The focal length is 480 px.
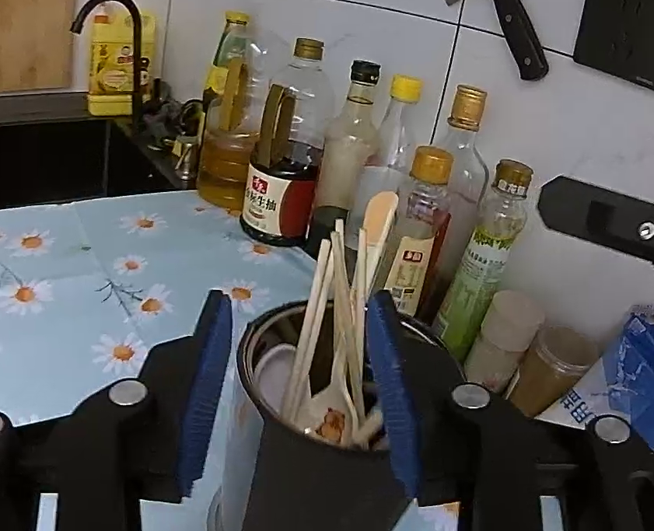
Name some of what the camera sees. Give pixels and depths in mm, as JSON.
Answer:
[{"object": "black utensil holder", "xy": [316, 504], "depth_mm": 192}, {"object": "chopsticks", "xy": [311, 326], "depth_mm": 248}, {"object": "daisy-print cloth", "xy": [27, 272], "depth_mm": 453}, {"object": "dark soy sauce bottle", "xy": [284, 162], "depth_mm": 575}]

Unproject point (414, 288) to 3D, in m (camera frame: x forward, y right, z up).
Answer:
(0.451, 0.083, -0.023)

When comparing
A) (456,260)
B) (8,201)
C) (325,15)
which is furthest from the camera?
(8,201)

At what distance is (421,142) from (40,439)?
506 mm

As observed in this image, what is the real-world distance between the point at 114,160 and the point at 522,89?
0.87m

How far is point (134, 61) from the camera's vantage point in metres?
0.85

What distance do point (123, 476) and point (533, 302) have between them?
1.391 ft

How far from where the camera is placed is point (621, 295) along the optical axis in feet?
1.25

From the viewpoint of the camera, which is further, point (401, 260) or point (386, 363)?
point (401, 260)

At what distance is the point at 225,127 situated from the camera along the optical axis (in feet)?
2.05

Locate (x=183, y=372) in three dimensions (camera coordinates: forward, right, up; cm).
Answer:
(9.2, -2.8, -2.2)

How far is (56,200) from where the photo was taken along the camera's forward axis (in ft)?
3.09

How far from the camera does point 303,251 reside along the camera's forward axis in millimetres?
618

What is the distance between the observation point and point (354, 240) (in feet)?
1.77

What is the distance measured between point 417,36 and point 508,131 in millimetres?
156

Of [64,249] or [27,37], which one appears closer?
[64,249]

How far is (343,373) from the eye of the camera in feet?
0.83

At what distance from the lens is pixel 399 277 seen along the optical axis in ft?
1.46
